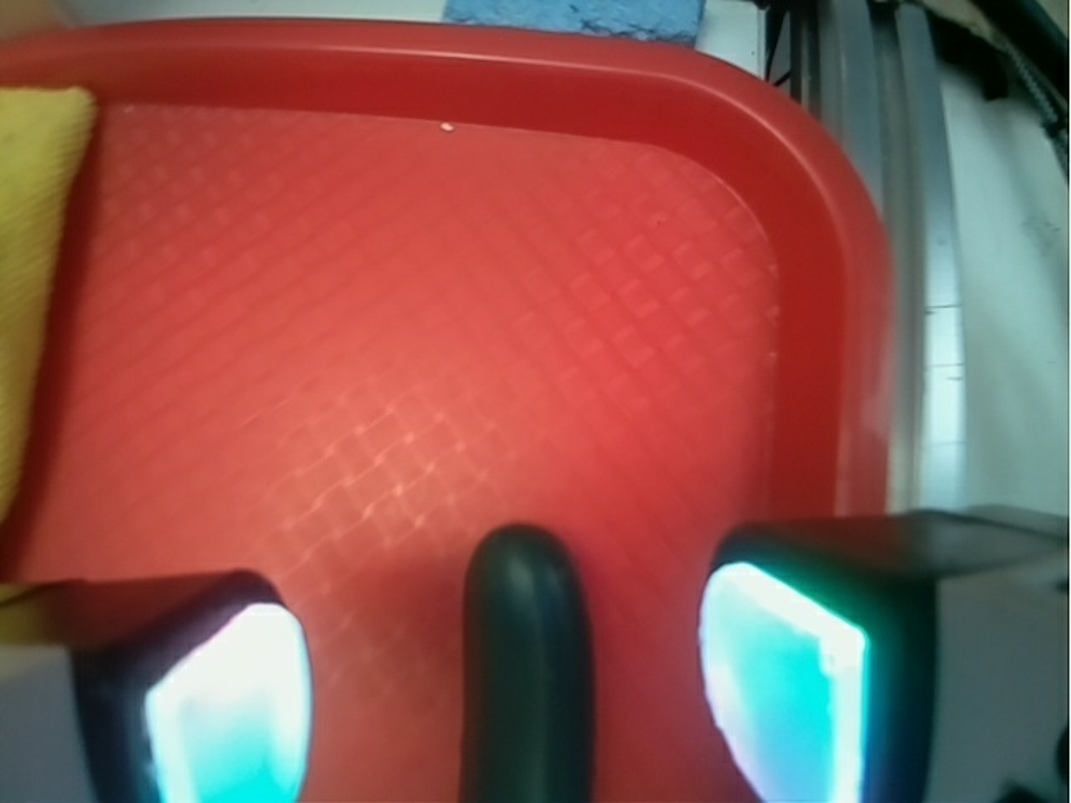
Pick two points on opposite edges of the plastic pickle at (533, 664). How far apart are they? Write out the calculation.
Real size ≈ 2.3 cm
Edges: (466, 664), (591, 664)
Apparent size = 591 - 466 = 125 px
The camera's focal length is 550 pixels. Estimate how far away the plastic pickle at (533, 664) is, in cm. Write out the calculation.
Depth = focal length * real size / apparent size = 550 * 2.3 / 125 = 10.1 cm
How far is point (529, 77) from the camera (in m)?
0.132
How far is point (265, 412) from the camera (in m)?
0.129
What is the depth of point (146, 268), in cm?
13.8
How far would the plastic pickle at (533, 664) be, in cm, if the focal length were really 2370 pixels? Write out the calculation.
Depth = focal length * real size / apparent size = 2370 * 2.3 / 125 = 43.6 cm
